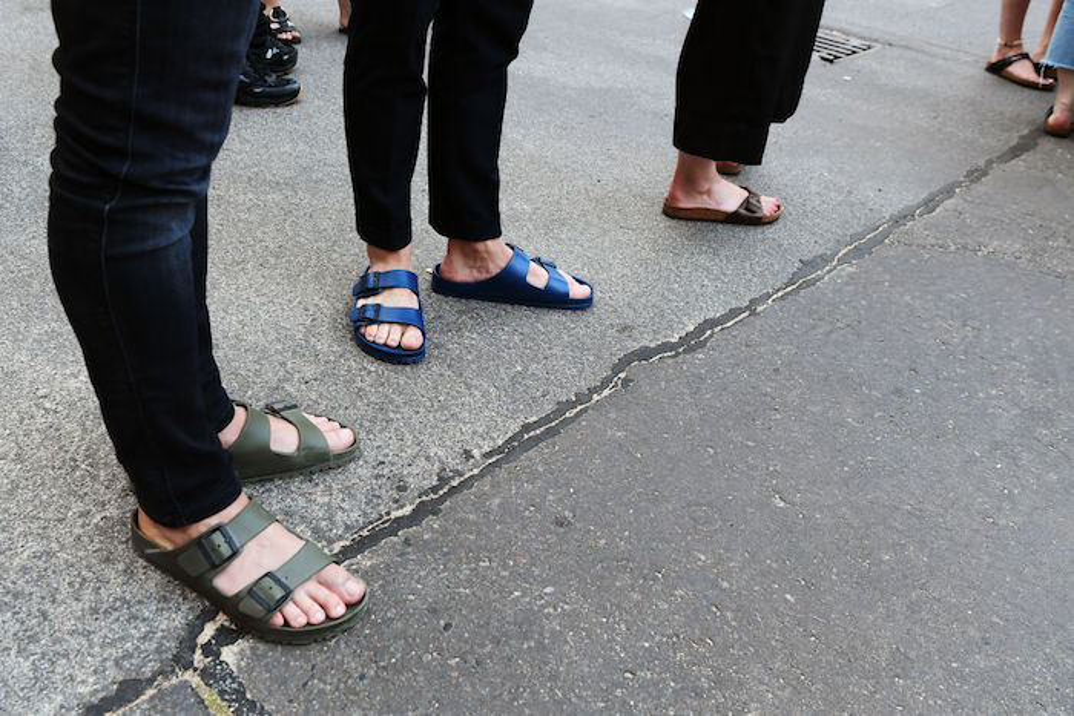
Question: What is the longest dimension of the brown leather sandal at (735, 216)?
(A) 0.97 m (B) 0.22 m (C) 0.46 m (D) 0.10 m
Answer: (B)

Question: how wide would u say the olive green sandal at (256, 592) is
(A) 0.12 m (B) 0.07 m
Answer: (A)

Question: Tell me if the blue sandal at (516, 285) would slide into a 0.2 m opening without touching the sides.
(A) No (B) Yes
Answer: (B)

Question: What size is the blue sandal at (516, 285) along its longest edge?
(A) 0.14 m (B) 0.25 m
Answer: (B)

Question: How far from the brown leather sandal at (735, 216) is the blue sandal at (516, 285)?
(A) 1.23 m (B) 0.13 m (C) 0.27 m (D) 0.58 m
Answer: (D)

